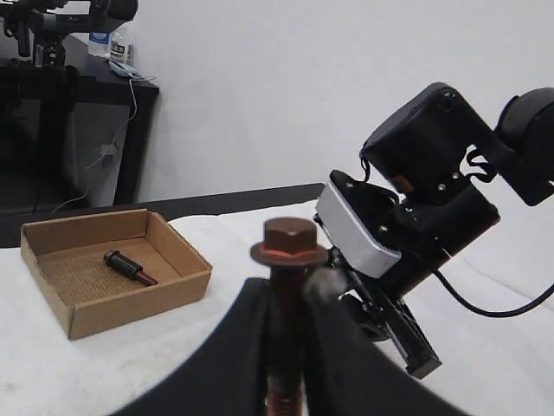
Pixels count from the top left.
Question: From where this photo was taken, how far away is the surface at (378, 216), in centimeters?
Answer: 28.5 centimeters from the camera.

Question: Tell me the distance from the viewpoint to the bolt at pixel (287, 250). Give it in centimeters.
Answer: Approximately 10.1 centimeters.

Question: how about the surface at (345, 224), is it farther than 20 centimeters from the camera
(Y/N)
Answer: Y

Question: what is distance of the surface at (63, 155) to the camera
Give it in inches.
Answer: 75.5 inches, roughly.

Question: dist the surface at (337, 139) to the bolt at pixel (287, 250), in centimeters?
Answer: About 86.1 centimeters apart.

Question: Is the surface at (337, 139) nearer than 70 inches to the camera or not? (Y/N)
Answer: Y

